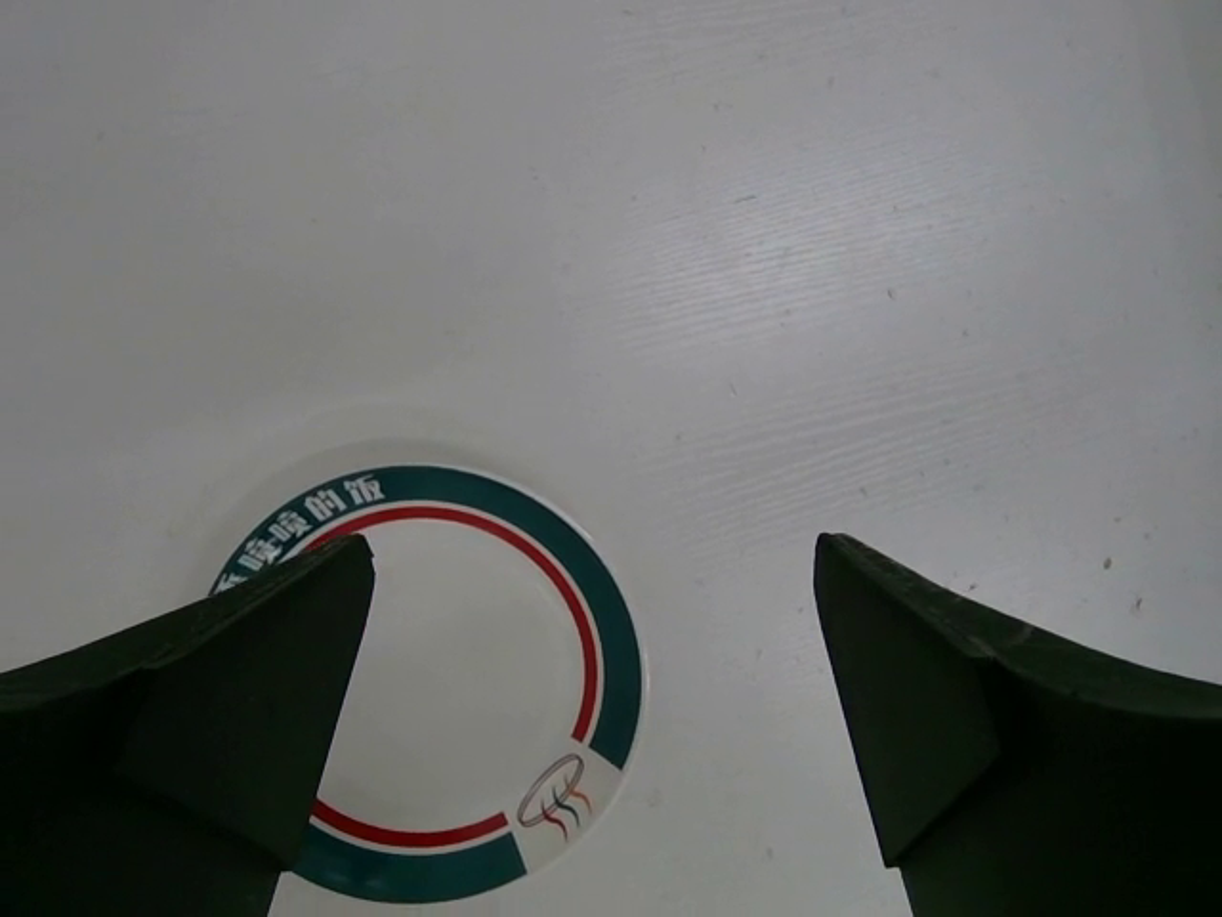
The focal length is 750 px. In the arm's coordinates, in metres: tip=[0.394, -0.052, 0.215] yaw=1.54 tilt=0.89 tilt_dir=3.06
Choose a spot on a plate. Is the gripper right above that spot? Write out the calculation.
Plate: at (485, 736)
Going straight down, the gripper lands at: (577, 502)
Error right in the image ≈ -0.043 m
Error up in the image ≈ -0.106 m
Image right, in the arm's axes = (cos(yaw), sin(yaw)) = (cos(1.54), sin(1.54)) = (0.031, 1.000)
Image up, in the arm's axes = (-sin(yaw), cos(yaw)) = (-1.000, 0.031)
Move = error right · image right + error up · image up = -0.043 · (0.031, 1.000) + (-0.106) · (-1.000, 0.031) = (0.105, -0.046) m
New position = tip + move = (0.394, -0.052) + (0.105, -0.046) = (0.499, -0.098) m
Distance to move = √(0.105² + (-0.046)²) = 0.115 m
Lined up (within 0.02 m)? 0.115 ≥ 0.02, so no
